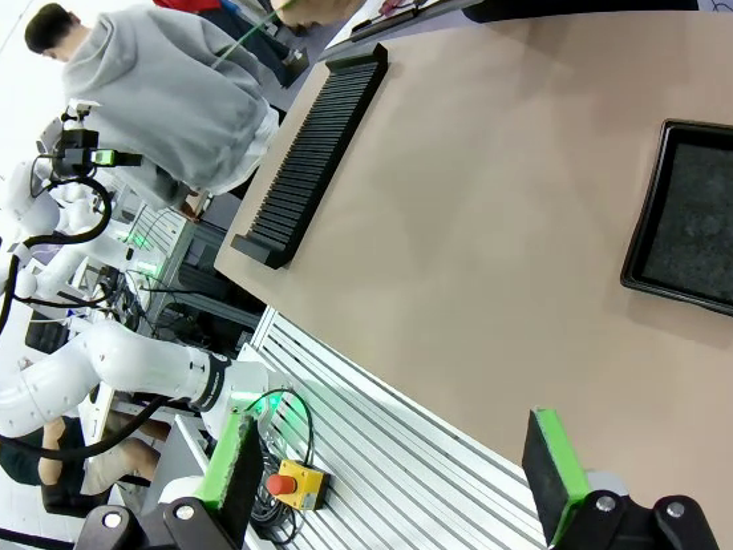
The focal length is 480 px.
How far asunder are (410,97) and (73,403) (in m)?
0.831

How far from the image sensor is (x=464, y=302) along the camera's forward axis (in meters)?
0.562

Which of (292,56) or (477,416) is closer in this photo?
(477,416)

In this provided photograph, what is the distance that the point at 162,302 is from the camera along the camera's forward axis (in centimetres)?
191.2

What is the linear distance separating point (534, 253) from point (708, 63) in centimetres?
32.0

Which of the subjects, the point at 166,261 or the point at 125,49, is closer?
the point at 125,49

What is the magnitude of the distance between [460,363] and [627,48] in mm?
457

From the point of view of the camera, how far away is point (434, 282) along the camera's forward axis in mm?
607

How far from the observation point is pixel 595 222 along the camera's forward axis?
47.0cm

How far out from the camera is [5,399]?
2.161ft

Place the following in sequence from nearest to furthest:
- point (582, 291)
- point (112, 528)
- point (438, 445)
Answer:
point (112, 528) < point (582, 291) < point (438, 445)

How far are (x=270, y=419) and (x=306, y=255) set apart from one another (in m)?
0.387

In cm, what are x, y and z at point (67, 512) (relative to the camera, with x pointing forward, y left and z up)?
(207.0, 169.0, -131.3)

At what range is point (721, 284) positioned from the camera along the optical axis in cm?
34.2

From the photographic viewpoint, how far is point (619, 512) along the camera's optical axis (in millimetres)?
85

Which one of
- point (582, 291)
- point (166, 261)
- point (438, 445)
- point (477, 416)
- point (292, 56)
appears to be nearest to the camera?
point (582, 291)

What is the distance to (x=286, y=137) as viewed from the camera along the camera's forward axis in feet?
3.501

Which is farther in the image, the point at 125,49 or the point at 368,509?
the point at 125,49

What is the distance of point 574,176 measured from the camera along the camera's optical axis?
0.510 metres

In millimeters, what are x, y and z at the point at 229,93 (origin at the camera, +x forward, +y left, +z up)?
(1297, 404, 532)

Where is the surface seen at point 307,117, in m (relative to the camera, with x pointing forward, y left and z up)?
(1.001, 0.129, 0.343)

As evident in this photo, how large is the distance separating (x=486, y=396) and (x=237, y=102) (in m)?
1.172

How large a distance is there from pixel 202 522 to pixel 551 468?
0.084 m
